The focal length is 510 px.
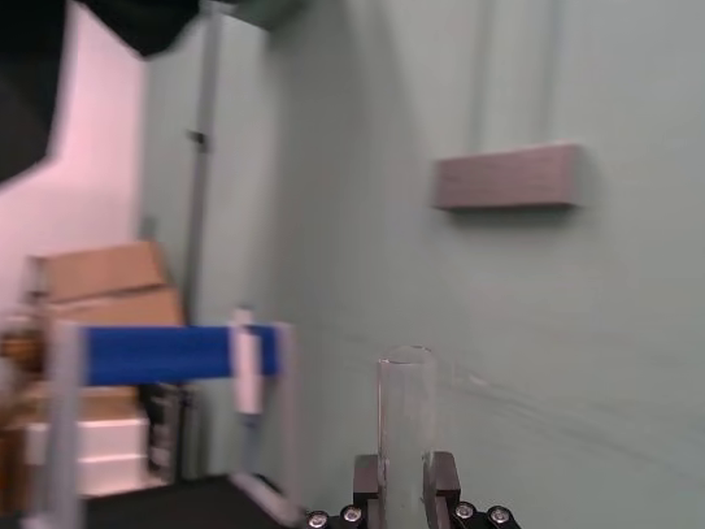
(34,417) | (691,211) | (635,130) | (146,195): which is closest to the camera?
(691,211)

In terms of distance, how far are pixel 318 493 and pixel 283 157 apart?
874 mm

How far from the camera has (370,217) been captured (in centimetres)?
111.0

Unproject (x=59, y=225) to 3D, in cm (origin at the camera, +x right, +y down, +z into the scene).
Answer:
(-137.5, -18.1, 245.1)

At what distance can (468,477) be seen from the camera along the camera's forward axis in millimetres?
855

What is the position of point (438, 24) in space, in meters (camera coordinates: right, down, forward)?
(0.164, -0.459, 0.988)

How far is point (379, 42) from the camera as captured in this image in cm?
112.6

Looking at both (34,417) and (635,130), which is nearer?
(635,130)

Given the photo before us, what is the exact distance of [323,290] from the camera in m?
1.23

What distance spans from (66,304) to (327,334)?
3.142 ft

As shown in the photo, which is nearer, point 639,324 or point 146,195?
point 639,324

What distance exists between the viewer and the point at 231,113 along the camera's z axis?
67.47 inches

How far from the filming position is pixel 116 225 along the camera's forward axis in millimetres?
2581

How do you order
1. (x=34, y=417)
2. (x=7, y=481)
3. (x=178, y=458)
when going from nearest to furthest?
1. (x=178, y=458)
2. (x=34, y=417)
3. (x=7, y=481)

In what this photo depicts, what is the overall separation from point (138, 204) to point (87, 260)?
904mm

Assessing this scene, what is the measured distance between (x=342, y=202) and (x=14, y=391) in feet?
5.26

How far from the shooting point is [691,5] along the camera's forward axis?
63.7cm

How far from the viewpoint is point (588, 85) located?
73.7 cm

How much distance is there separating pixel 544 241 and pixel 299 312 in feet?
2.33

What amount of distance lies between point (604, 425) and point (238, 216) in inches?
48.80

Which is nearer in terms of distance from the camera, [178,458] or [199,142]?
[199,142]

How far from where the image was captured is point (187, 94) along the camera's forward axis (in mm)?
2079

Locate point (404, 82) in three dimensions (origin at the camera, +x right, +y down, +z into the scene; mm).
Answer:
(106, -369, 1051)
